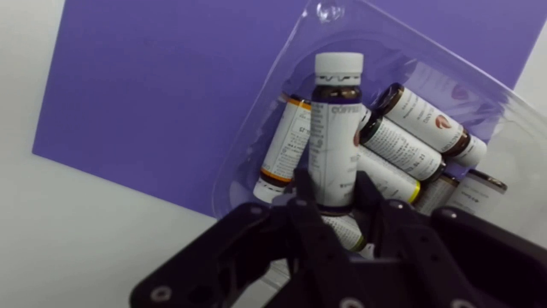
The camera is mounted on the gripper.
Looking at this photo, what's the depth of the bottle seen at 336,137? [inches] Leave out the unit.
5.8
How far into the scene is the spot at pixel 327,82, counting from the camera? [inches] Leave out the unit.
5.7
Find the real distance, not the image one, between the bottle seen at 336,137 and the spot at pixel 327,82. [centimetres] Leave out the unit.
2.5
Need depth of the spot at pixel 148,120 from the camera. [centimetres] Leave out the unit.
24.2
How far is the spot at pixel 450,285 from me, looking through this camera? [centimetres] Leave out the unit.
7.6
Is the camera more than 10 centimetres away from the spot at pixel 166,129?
Yes.
